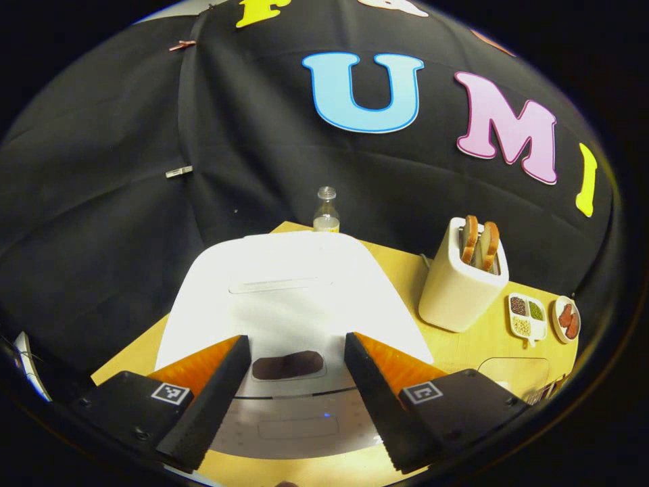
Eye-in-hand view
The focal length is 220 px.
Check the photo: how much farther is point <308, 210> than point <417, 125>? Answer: 9.2 inches
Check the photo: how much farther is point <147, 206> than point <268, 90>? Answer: 3.2 inches
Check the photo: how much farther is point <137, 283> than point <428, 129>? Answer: 5.8 inches
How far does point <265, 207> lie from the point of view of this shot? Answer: 27.9 inches
